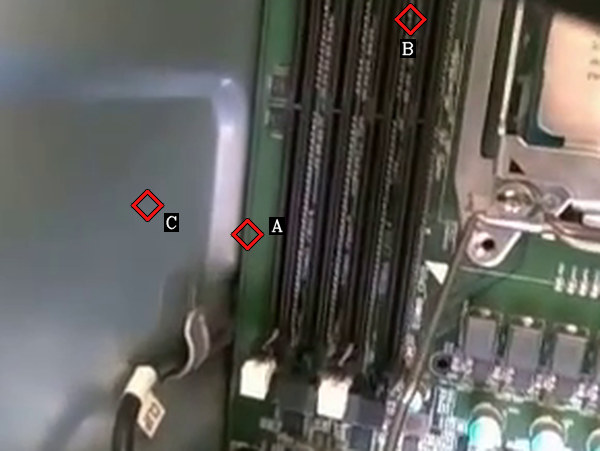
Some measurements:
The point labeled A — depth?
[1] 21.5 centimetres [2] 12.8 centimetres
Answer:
1
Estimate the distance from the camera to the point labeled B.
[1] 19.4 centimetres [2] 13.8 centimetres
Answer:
1
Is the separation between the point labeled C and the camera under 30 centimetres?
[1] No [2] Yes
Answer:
2
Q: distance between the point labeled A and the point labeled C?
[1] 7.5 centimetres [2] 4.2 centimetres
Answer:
2
